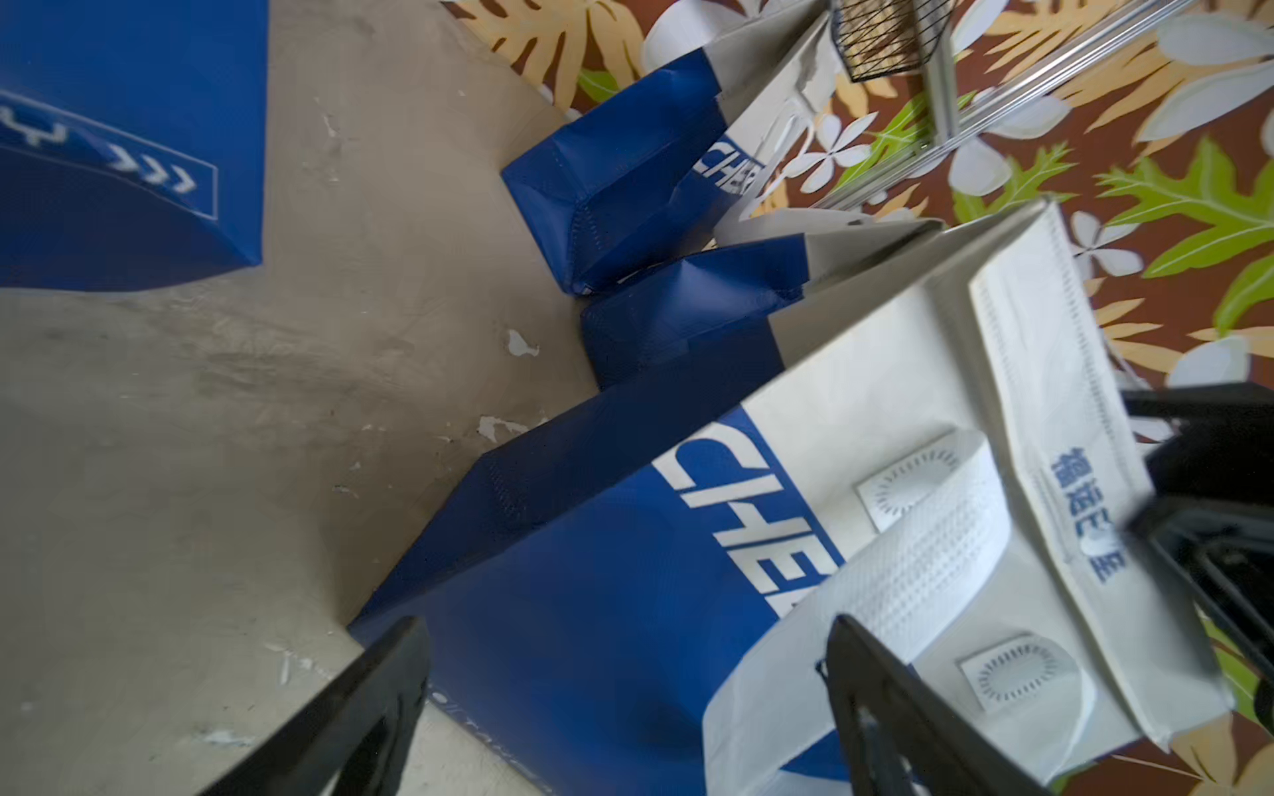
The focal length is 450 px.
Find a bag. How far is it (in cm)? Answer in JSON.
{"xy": [626, 587], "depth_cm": 13.3}
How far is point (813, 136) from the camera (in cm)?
69.8
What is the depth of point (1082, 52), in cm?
63.2
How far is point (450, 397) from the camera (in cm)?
27.3
